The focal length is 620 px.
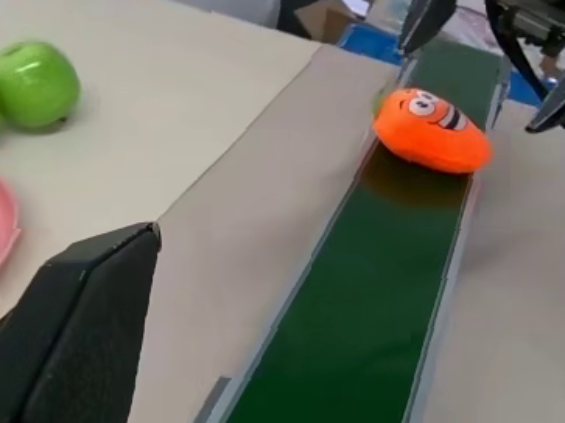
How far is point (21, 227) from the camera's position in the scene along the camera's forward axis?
45.6 cm

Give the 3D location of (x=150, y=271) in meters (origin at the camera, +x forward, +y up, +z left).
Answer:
(0.100, -0.010, 0.021)

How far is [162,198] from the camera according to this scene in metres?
0.498

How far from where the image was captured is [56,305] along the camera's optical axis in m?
0.071

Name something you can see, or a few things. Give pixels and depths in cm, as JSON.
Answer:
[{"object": "toy", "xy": [435, 131], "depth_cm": 41.6}]

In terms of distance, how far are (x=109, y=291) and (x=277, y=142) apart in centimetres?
50.6

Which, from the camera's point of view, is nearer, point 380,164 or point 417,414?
point 417,414

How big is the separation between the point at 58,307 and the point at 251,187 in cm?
45.3

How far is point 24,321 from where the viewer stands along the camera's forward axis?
0.069 m

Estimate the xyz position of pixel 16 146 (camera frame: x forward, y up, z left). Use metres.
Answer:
(0.525, 0.055, 0.224)

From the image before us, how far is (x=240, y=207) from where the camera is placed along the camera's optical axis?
0.501m

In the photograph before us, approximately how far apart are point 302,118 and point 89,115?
0.204 m

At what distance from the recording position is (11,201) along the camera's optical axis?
0.438m

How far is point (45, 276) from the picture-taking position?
0.251 ft

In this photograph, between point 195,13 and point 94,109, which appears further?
point 195,13

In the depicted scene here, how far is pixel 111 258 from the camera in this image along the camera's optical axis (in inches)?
3.24

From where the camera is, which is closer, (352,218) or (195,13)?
(352,218)

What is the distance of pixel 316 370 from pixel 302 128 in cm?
34.9
